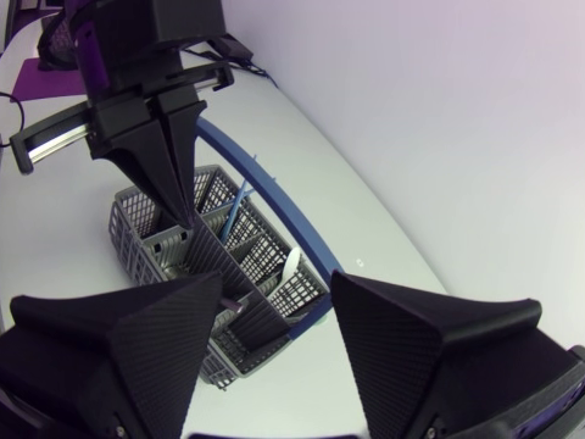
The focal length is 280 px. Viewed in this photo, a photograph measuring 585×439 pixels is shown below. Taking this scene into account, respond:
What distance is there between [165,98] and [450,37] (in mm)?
759

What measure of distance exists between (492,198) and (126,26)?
0.769 meters

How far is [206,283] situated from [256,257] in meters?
0.265

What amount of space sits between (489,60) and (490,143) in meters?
0.219

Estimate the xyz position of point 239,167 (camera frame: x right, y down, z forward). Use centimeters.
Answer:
(-4.2, -4.1, 21.3)

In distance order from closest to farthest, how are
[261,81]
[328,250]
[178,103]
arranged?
[178,103], [328,250], [261,81]

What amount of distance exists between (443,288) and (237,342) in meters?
0.618

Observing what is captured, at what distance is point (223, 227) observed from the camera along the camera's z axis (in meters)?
0.344

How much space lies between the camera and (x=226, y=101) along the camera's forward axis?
715 mm

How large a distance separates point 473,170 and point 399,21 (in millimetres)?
474

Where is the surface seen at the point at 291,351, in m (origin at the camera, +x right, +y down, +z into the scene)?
(0.001, 0.190, 0.367)

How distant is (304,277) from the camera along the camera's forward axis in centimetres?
32.2

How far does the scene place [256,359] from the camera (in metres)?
0.245

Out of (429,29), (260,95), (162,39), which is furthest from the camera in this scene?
(260,95)

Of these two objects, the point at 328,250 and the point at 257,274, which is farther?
the point at 257,274

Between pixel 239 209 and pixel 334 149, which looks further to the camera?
pixel 334 149

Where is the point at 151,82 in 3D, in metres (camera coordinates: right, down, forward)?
(-0.075, -0.073, 0.121)

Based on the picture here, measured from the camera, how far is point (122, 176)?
39.4cm

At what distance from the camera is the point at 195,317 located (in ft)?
0.293

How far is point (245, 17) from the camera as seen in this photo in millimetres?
1015

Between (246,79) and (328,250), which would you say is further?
(246,79)

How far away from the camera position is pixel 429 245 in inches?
28.56

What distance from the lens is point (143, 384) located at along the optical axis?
0.052 meters
